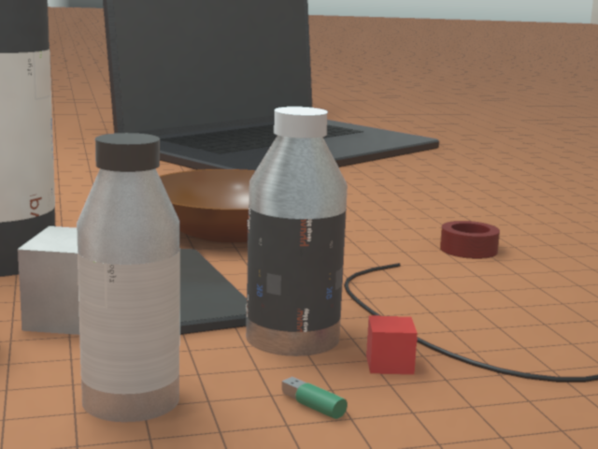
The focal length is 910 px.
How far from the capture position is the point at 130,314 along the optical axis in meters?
0.43

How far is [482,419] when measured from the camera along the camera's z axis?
45.9cm

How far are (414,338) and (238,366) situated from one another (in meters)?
0.10

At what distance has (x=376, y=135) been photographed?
1210 mm

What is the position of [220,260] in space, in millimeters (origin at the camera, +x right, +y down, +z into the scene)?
(-61, 28, 698)

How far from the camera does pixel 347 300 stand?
0.62m

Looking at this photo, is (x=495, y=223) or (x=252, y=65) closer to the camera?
(x=495, y=223)

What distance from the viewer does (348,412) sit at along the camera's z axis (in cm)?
46.2

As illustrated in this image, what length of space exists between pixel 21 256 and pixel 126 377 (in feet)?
0.46

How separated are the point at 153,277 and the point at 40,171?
0.25 metres

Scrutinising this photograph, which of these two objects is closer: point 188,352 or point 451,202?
point 188,352

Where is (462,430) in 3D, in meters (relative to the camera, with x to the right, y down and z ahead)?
(0.081, 0.102, 0.447)

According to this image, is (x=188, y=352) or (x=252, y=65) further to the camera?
(x=252, y=65)

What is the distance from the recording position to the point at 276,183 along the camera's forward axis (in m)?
0.51

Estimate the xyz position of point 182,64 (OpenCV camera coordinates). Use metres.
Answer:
(-0.148, -0.204, 1.158)

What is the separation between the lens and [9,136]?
24.50 inches

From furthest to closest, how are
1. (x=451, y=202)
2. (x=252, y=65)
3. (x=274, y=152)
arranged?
(x=252, y=65) > (x=451, y=202) > (x=274, y=152)

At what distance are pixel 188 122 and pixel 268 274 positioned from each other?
0.69 meters

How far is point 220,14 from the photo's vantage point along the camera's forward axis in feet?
3.92

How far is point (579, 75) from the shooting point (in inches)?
89.40

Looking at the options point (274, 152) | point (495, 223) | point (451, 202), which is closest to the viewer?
point (274, 152)

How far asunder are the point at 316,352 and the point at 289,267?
2.17 inches

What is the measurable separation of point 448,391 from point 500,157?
0.71 meters
